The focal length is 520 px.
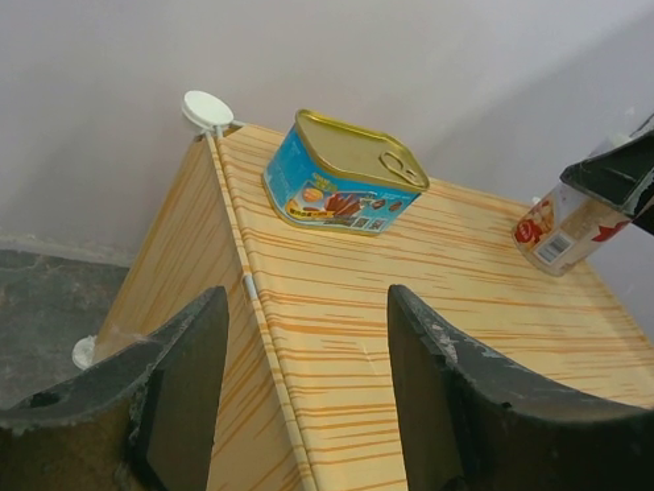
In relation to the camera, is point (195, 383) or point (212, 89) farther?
point (212, 89)

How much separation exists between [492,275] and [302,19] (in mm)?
287

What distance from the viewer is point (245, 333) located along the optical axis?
253mm

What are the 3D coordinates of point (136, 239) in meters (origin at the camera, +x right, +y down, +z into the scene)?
(-0.227, -0.007, 0.606)

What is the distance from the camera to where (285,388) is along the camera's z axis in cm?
22.6

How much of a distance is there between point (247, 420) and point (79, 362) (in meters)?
0.333

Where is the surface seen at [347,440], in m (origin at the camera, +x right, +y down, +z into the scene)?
(0.009, 0.085, 0.226)

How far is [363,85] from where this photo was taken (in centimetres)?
55.0

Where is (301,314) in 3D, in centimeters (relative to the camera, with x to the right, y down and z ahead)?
(-1.3, 3.5, 26.3)

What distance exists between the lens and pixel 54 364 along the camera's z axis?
491 millimetres

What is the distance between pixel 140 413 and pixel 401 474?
186 millimetres

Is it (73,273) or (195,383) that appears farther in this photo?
(73,273)

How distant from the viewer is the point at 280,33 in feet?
1.563

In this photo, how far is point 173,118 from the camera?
506mm

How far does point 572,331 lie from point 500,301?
0.252 feet

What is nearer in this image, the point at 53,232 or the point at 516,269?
the point at 516,269

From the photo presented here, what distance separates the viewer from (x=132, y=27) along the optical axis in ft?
1.409

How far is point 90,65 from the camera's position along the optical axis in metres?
0.442

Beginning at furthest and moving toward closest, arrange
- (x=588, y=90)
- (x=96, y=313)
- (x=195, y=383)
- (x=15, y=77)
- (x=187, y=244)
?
(x=588, y=90) > (x=96, y=313) > (x=15, y=77) > (x=187, y=244) > (x=195, y=383)

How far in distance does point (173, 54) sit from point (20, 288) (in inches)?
11.43

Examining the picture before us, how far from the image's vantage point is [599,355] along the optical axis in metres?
0.414

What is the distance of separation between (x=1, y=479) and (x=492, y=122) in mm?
688

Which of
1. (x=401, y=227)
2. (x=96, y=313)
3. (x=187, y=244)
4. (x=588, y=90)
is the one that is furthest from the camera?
(x=588, y=90)
